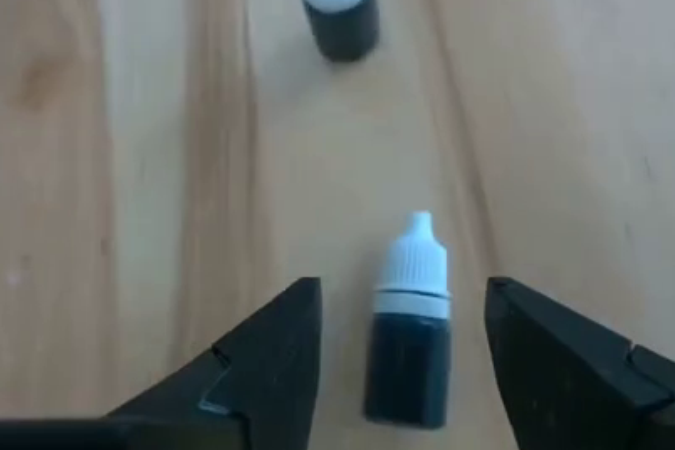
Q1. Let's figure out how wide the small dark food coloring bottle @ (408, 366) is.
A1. 0.7 inches

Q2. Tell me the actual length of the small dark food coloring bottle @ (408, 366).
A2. 2.0 inches

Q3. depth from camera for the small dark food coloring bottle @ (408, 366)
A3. 4.7 inches

